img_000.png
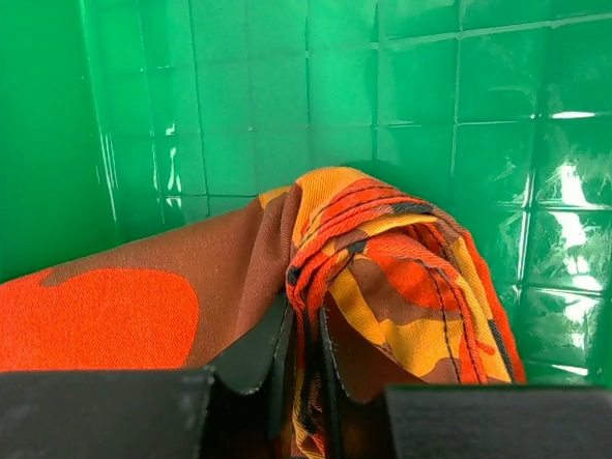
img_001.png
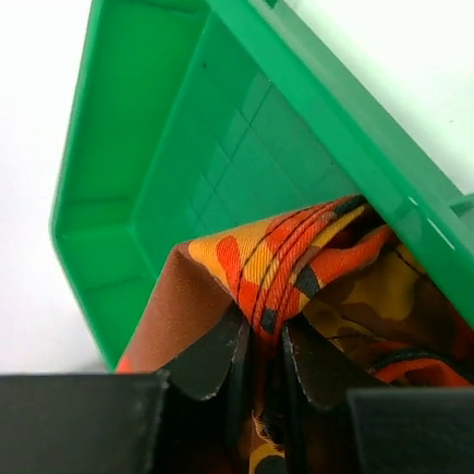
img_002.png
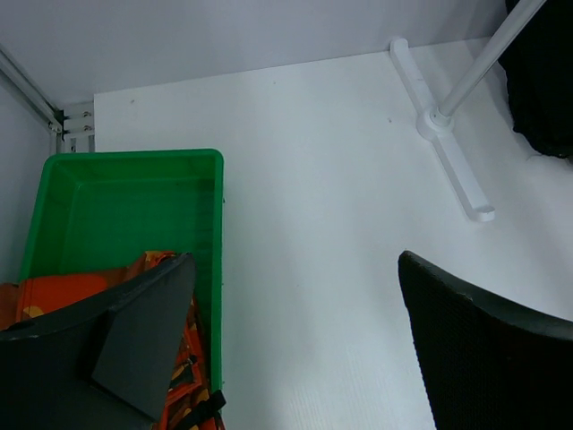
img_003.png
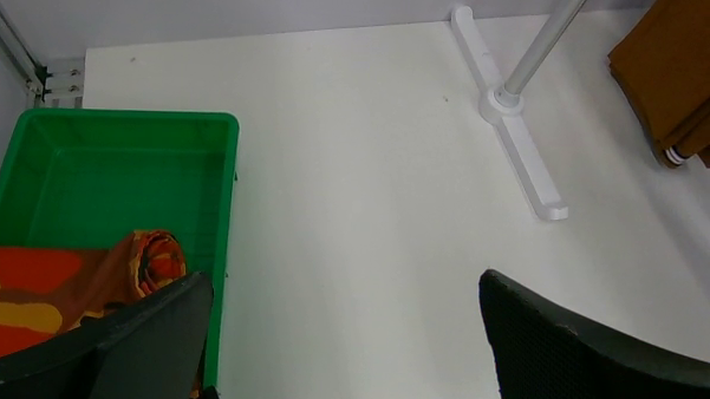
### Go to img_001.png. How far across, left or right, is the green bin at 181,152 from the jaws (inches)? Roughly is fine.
left 2 inches

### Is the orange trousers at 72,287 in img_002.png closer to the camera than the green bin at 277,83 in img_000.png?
no

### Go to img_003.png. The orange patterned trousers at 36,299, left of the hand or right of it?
left

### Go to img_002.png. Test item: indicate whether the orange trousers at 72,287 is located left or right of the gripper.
left

